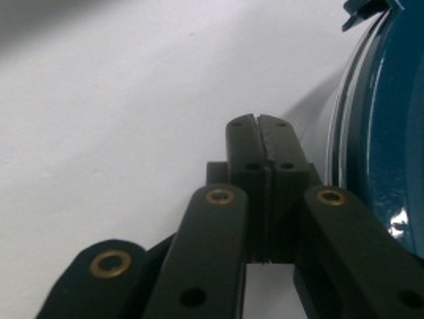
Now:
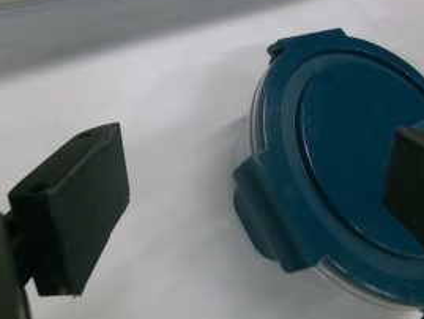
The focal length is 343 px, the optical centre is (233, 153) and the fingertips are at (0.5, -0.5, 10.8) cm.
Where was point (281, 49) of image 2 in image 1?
[381, 4]
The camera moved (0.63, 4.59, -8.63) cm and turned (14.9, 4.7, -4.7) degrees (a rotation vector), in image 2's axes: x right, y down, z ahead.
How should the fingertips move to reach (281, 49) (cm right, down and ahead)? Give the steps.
In image 1: (381, 4)
Lens distortion: small
With the camera's turn undone = (381, 4) rotated by (-14.9, -4.7, 4.7) degrees = (347, 114)
Shift in x = 347 - 281 = 66 px
Pixels from centre = 347 - 233 = 114 px
Depth = (focal length * move right - pixels from centre * move ahead) / shift = (343 * 0.63 - 114 * (-8.63)) / 66 = (216.09 - (-983.82)) / 66 = 1199.91 / 66 = 18.2 cm
Right of the camera = (x - centre x) * depth / focal length = (281 - 233) * 18.2 / 343 = 2.5 cm
Down from the camera = (y - centre y) * depth / focal length = (49 - 153) * 18.2 / 343 = -5.5 cm
From the fingertips = (right, down, depth) - fingertips = (2.5, -5.5, 18.2) - (0.5, -0.5, 10.8) = (2.0, -5.0, 7.4) cm
Would the fingertips close on that exact spot? no
